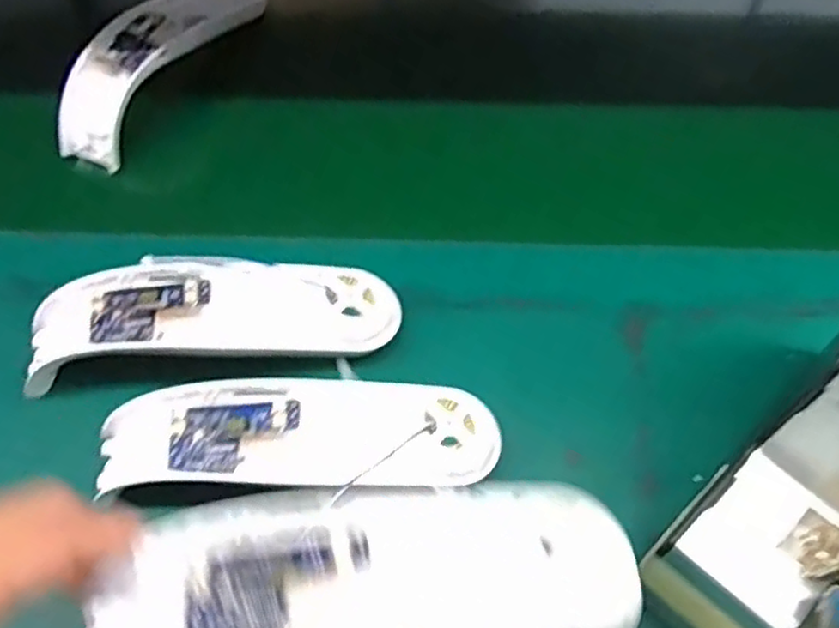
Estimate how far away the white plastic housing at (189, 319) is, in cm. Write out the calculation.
Edges: (31, 340), (397, 292)
True size ≈ 19.5 cm
Apparent size = √((397 - 31)² + (340 - 292)²) = 369 px
Focal length ≈ 680 px
Depth = focal length × true size / apparent size = 680 × 19.5 / 369 = 35.9 cm
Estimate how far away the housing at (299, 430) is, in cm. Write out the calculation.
Edges: (101, 443), (501, 430)
True size ≈ 19.0 cm
Apparent size = √((501 - 101)² + (443 - 430)²) = 400 px
Depth = focal length × true size / apparent size = 680 × 19.0 / 400 = 32.3 cm
